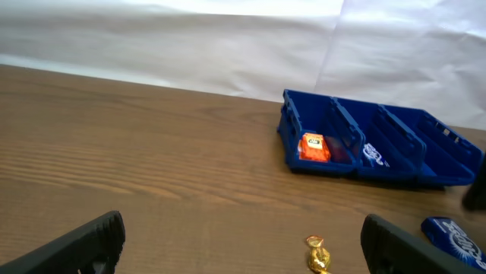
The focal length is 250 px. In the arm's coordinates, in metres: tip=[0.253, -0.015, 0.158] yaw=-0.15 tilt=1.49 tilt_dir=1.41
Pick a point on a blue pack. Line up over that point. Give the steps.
Blue pack: pixel (373, 153)
Spot straight below the gripper: below the picture
Gap right in the picture ≈ 0.250 m
Gap up in the picture ≈ 0.294 m
Picture right, in the arm's axes = (cos(yaw), sin(yaw)) = (cos(-0.15), sin(-0.15)) = (0.989, -0.149)
Picture up, in the arm's axes = (-sin(yaw), cos(yaw)) = (0.149, 0.989)
Move = gap right · picture right + gap up · picture up = 0.250 · (0.989, -0.149) + 0.294 · (0.149, 0.989) = (0.291, 0.254) m
Goal = tip + move = (0.253, -0.015) + (0.291, 0.254) = (0.544, 0.239) m
Distance to move = √(0.291² + 0.254²) = 0.386 m
Lined up to begin with (within 0.02 m)? 0.386 ≥ 0.02, so no
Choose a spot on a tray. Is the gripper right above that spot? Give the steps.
Tray: pixel (395, 169)
Spot straight below the gripper: below the picture
Gap right in the picture ≈ 0.293 m
Gap up in the picture ≈ 0.283 m
Picture right, in the arm's axes = (cos(yaw), sin(yaw)) = (cos(-0.15), sin(-0.15)) = (0.989, -0.149)
Picture up, in the arm's axes = (-sin(yaw), cos(yaw)) = (0.149, 0.989)
Move = gap right · picture right + gap up · picture up = 0.293 · (0.989, -0.149) + 0.283 · (0.149, 0.989) = (0.332, 0.236) m
Goal = tip + move = (0.253, -0.015) + (0.332, 0.236) = (0.585, 0.221) m
Distance to move = √(0.332² + 0.236²) = 0.407 m
Lined up (within 0.02 m)? 0.407 ≥ 0.02, so no
